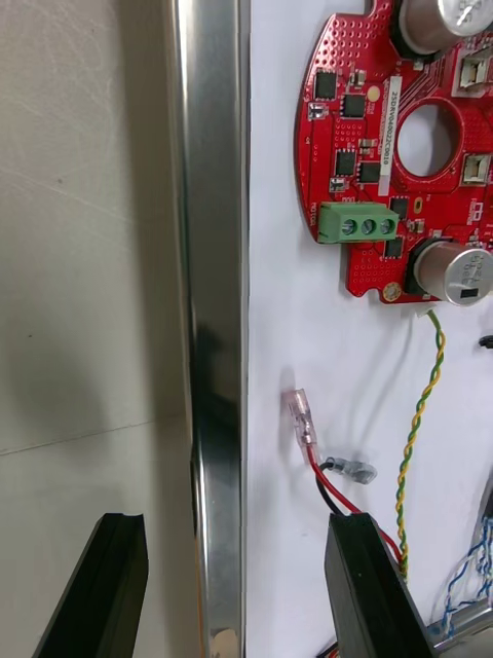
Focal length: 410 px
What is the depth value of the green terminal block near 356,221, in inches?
Roughly 4.3 inches.
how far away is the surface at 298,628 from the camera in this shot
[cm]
Roughly 18.4 centimeters.
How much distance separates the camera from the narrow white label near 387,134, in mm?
Roughly 111 millimeters.
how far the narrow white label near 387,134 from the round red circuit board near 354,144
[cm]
Roughly 1.0 centimeters.
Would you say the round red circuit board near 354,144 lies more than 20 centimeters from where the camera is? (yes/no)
No.
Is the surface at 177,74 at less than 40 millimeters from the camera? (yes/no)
No.
